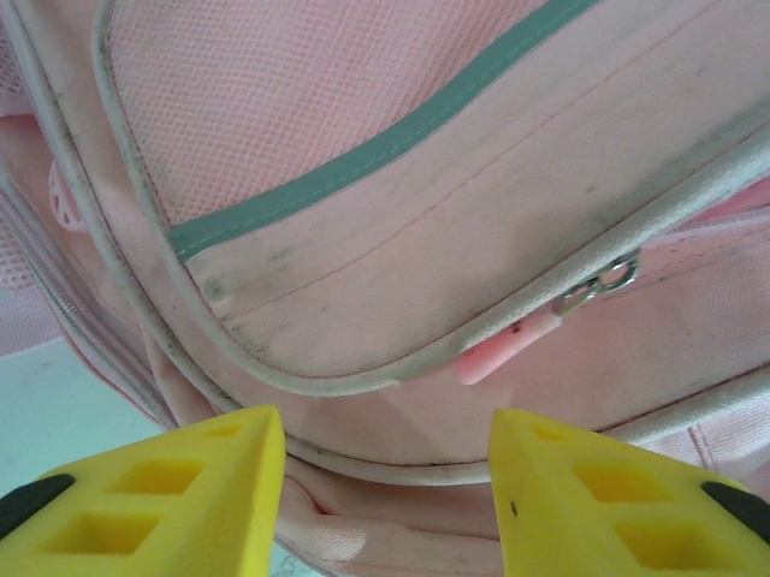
In this camera frame, the fingers aim at the backpack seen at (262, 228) once they move up.
From the lens, the backpack is about one hundred thirteen millimetres away.
The side-to-side move that centers the gripper on the backpack is thirty-one millimetres to the left.
